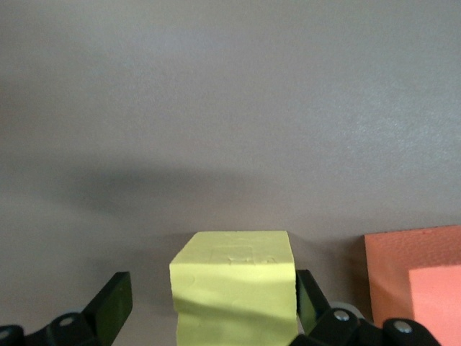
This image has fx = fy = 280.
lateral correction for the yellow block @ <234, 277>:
right
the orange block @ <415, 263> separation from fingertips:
0.11 m
